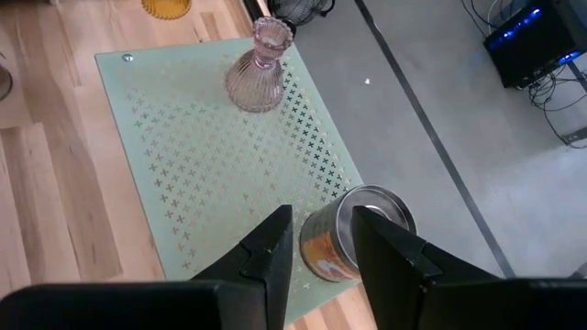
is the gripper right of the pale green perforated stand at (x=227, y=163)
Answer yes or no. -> Yes
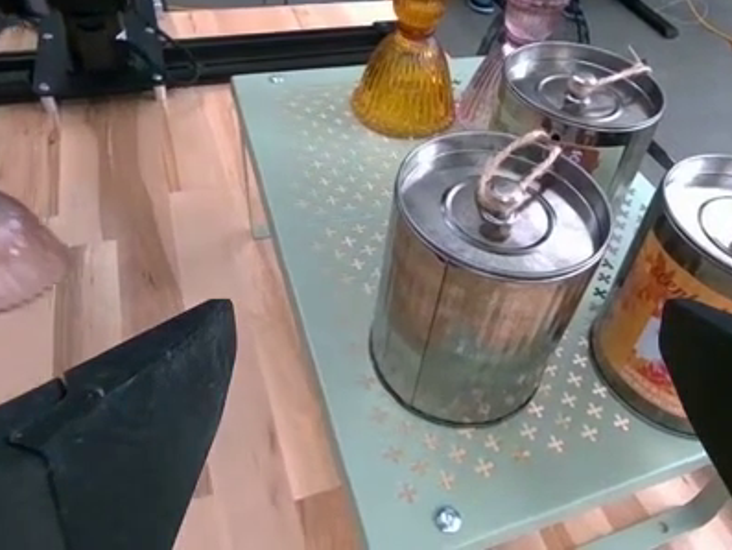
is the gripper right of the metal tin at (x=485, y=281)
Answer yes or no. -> No
